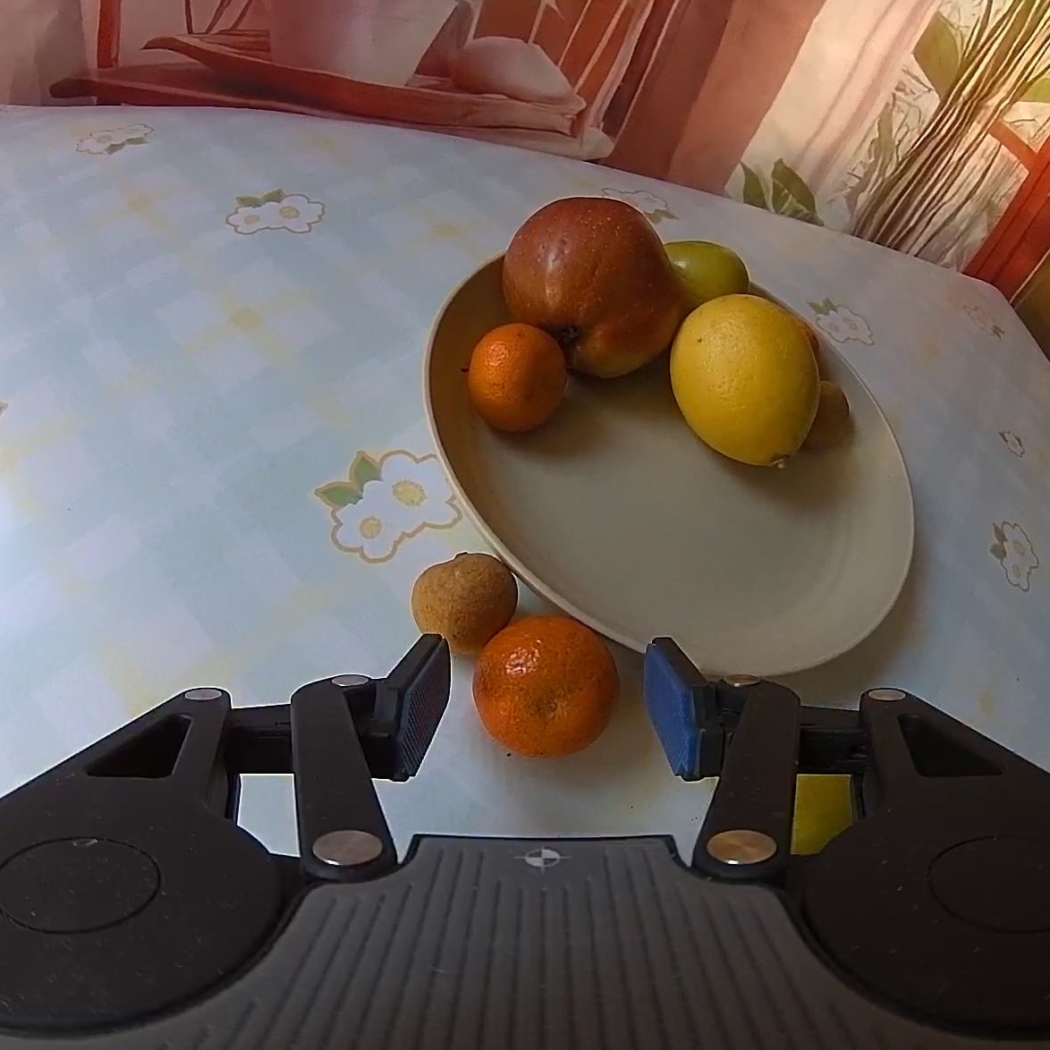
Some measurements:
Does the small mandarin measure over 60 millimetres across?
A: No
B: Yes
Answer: A
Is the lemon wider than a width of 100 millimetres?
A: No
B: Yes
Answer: A
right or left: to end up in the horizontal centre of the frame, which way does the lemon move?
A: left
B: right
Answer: A
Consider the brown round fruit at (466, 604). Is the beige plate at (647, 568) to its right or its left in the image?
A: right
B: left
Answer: A
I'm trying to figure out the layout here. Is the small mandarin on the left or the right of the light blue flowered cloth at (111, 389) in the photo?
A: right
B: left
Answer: A
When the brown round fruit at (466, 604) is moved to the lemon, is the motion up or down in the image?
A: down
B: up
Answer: B
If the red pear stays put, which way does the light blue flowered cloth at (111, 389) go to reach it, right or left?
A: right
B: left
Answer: A
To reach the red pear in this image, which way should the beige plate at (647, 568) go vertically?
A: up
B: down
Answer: A
